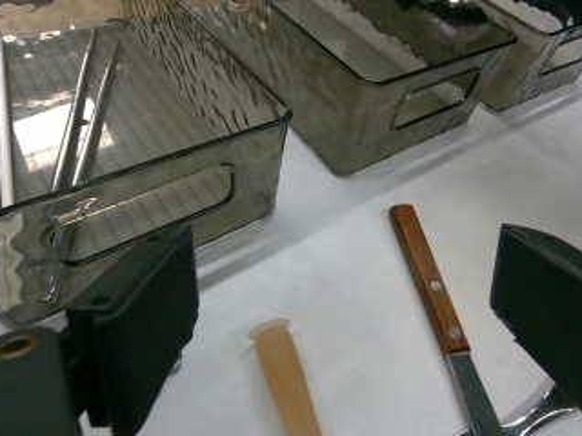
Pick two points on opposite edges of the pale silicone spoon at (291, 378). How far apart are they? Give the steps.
True size ≈ 1.7 cm
Edge pixels: (268, 386), (305, 374)
Apparent size = √((305 − 268)² + (386 − 374)²) = 39 px
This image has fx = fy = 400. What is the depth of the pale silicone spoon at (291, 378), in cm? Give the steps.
Distance = focal length × true size / apparent size = 400 × 1.7 / 39 = 17.4 cm
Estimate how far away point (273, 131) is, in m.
0.189
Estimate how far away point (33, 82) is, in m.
0.286
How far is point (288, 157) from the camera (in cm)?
28.2
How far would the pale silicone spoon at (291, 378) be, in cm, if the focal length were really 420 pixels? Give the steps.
Distance = focal length × true size / apparent size = 420 × 1.7 / 39 = 18.3 cm
